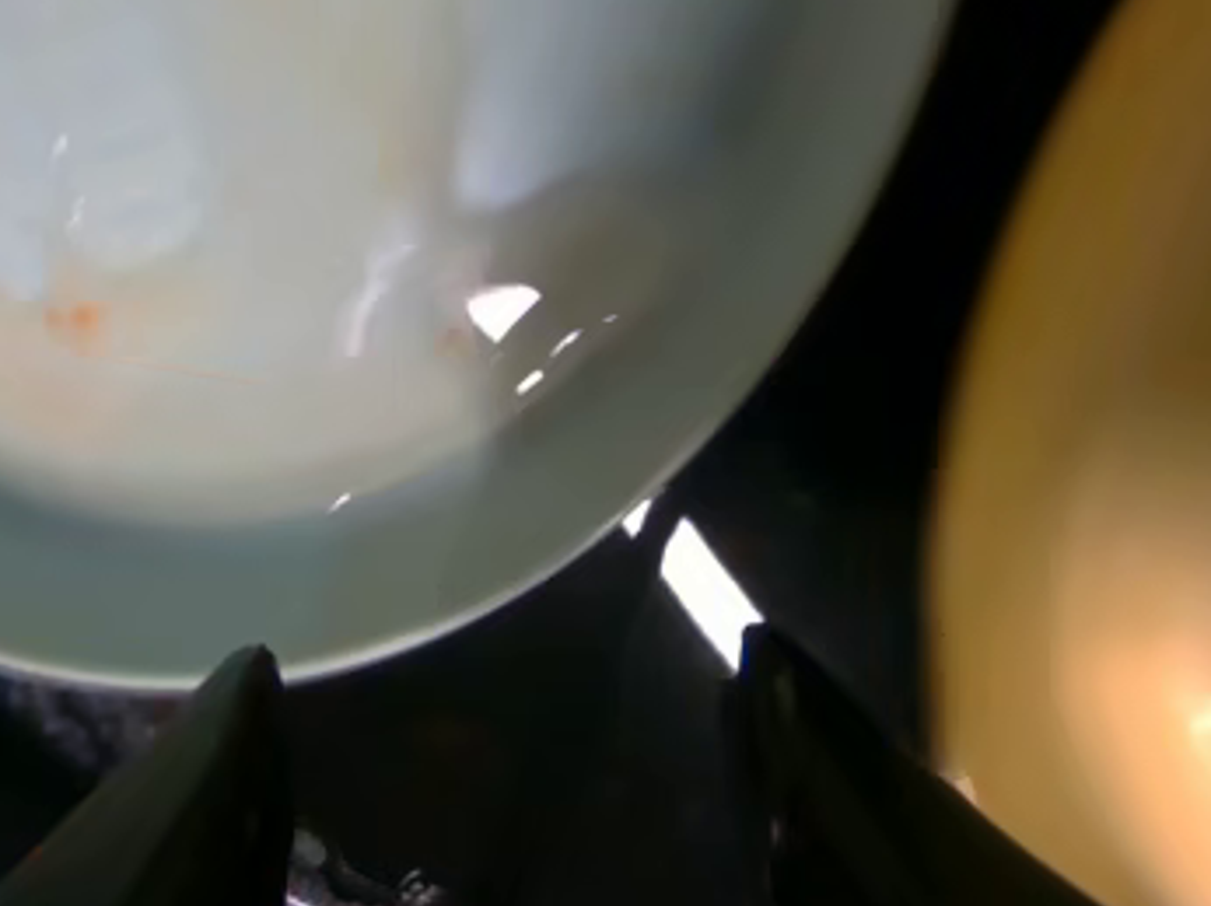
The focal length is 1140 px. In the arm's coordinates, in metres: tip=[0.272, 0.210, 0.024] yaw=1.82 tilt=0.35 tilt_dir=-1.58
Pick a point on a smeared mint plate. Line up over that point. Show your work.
Smeared mint plate: at (145, 103)
Spot straight below the gripper: (564, 562)
Offset right in the picture ≈ -0.046 m
Offset up in the picture ≈ 0.046 m
Picture right, in the arm's axes = (cos(yaw), sin(yaw)) = (cos(1.82), sin(1.82)) = (-0.247, 0.969)
Picture up, in the arm's axes = (-sin(yaw), cos(yaw)) = (-0.969, -0.247)
Move = offset right · picture right + offset up · picture up = -0.046 · (-0.247, 0.969) + 0.046 · (-0.969, -0.247) = (-0.033, -0.056) m
Target = tip + move = (0.272, 0.210) + (-0.033, -0.056) = (0.239, 0.154) m
Length of the move = √((-0.033)² + (-0.056)²) = 0.065 m
Lined up before moving (within 0.02 m)? 0.065 ≥ 0.02, so no
